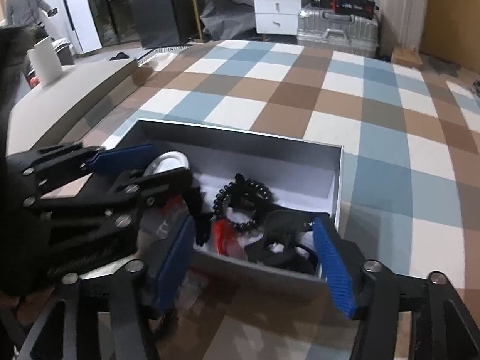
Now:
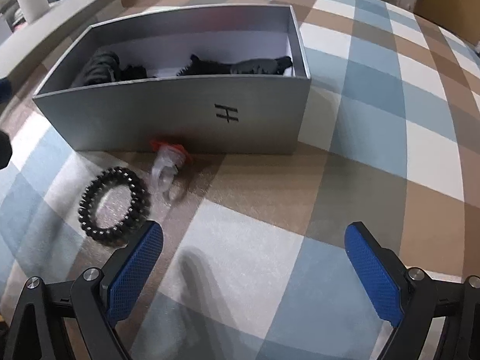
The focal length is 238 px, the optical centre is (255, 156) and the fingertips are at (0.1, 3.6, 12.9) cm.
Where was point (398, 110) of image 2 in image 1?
[405, 209]
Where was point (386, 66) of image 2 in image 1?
[395, 155]
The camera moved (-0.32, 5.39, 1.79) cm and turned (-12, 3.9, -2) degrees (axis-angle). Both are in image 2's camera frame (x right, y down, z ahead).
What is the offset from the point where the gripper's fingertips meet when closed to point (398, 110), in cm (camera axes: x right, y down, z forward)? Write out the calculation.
In image 1: (405, 209)
Lens distortion: too large to triangulate
Depth by eye ≈ 18.4 cm
Right of the camera ≈ 12.9 cm
Down from the camera ≈ -4.2 cm
From the fingertips = (right, down, depth) - fingertips = (12.9, -4.2, 18.4) - (0.1, 3.6, 12.9) = (12.8, -7.8, 5.5) cm
If I closed now, would that point be between the fingertips? no
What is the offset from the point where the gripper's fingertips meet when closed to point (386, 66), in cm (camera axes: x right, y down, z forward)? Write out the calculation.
In image 1: (395, 155)
Lens distortion: too large to triangulate
Depth by eye ≈ 22.1 cm
Right of the camera ≈ 14.5 cm
Down from the camera ≈ -10.0 cm
From the fingertips = (right, down, depth) - fingertips = (14.5, -10.0, 22.1) - (0.1, 3.6, 12.9) = (14.4, -13.6, 9.2) cm
If I closed now, would that point be between the fingertips? no
